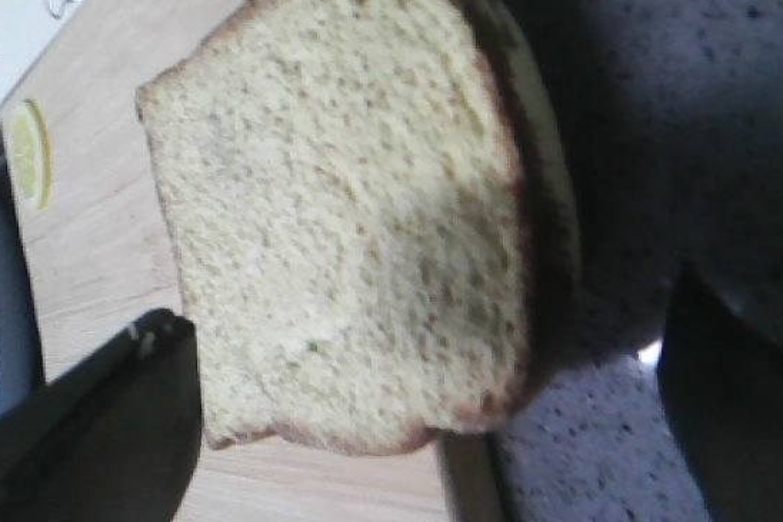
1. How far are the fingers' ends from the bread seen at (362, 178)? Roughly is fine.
5cm
